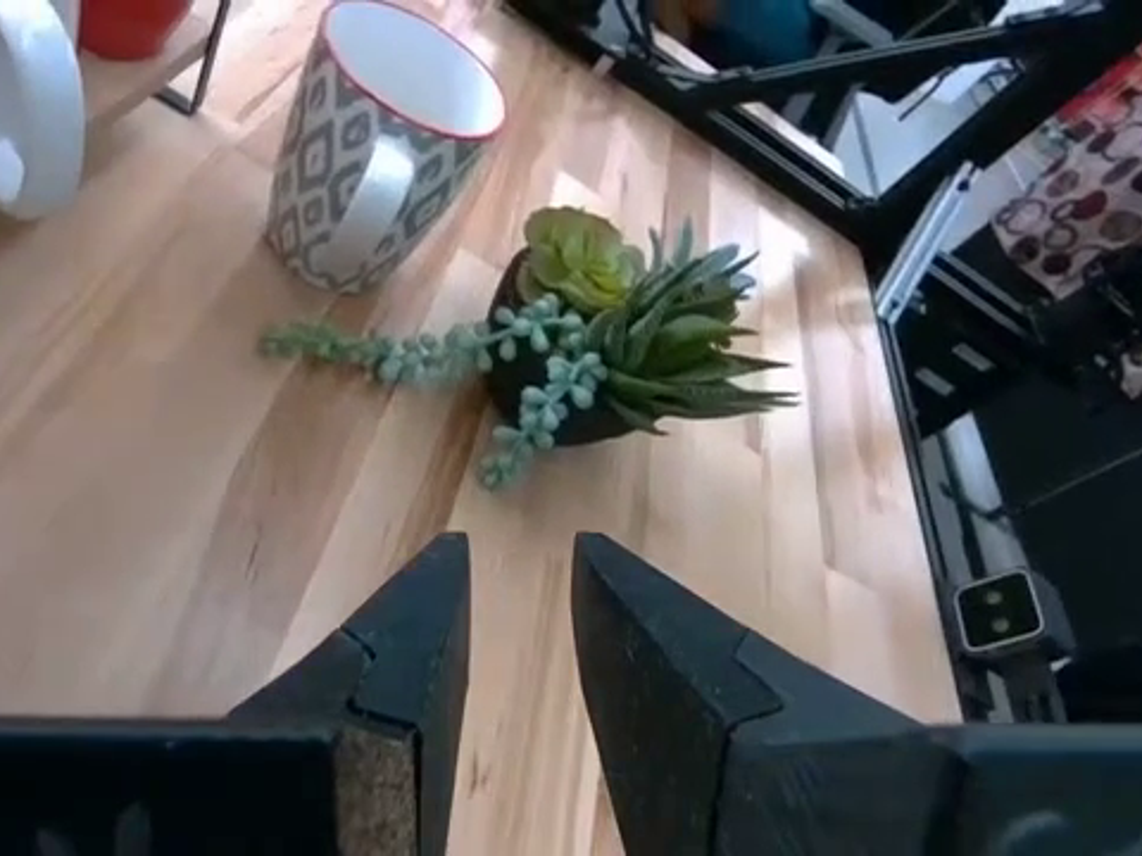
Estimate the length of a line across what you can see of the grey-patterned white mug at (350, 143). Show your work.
Real size ≈ 7.5 cm
Edges: (289, 122), (462, 183)
Apparent size = √((462 − 289)² + (183 − 122)²) = 183 px
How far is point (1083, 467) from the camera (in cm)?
239.6
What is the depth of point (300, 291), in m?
0.359
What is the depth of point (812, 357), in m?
0.575
